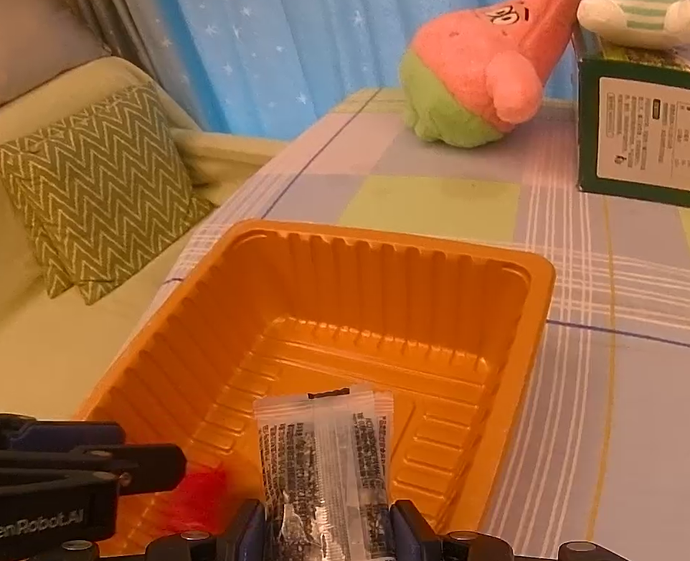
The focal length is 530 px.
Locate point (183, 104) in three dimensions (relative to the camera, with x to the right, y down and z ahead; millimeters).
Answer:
(-424, -491, 1361)

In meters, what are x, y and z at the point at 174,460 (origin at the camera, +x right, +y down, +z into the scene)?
(-0.067, 0.069, 0.193)

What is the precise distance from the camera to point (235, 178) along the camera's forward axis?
1206mm

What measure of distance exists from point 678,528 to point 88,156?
3.777 ft

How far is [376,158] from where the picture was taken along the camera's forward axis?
55.5 cm

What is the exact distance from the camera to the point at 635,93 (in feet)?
1.24

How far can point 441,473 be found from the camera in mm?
265

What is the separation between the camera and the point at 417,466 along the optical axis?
0.27 meters

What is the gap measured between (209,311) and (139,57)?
4.087 feet

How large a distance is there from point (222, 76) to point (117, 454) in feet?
4.12

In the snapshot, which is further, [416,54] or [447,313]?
[416,54]

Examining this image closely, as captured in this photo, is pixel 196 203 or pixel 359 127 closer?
pixel 359 127

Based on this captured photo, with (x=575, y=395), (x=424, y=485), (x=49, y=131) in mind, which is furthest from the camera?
(x=49, y=131)

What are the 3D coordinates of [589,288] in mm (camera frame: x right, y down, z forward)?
(171, 0, 351)

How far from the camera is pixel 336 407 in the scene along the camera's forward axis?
0.15 metres

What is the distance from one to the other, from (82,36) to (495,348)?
1.36 meters

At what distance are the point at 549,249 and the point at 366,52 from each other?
2.385 feet

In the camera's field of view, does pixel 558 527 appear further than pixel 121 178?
No

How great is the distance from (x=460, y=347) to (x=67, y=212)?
0.96 meters

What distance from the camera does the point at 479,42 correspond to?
486 millimetres

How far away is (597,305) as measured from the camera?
34.0 cm

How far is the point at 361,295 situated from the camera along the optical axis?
1.137ft

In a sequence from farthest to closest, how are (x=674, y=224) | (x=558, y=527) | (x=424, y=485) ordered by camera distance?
(x=674, y=224), (x=424, y=485), (x=558, y=527)
